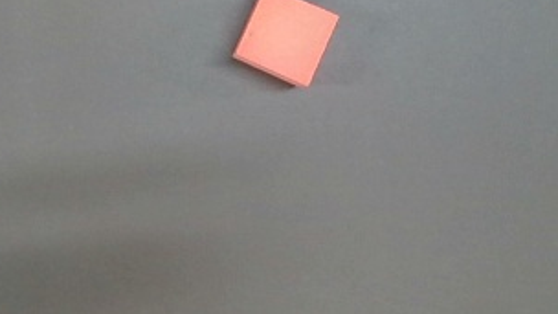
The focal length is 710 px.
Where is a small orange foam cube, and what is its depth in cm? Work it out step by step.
Pixel: (285, 33)
Endpoints: (248, 20), (322, 53)
Span in pixels = √((322 - 248)² + (53 - 20)²) = 81 px
Actual span ≈ 6.2 cm
Distance from the camera = focal length × actual span / span in pixels = 710 × 6.2 / 81 = 54.3 cm
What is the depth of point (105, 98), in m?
0.61
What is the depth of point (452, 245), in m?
0.61
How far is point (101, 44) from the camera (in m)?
0.61
